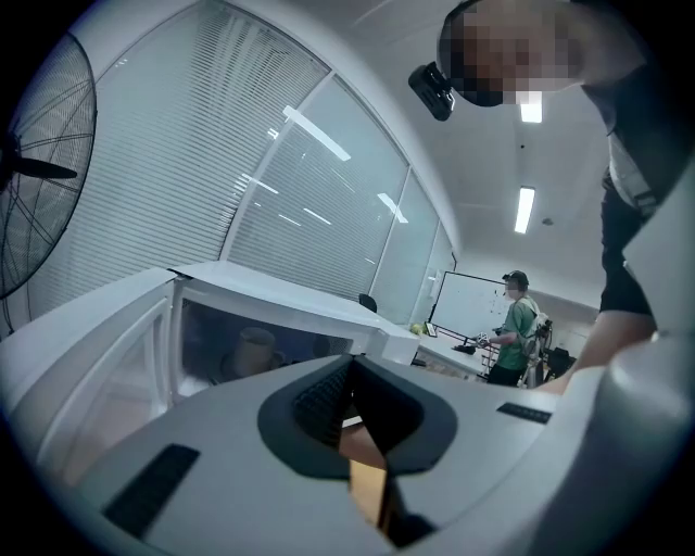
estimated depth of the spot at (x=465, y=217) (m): 3.13
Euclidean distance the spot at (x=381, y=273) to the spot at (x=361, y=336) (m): 1.20
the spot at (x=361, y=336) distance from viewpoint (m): 0.29
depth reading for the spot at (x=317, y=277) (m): 1.01
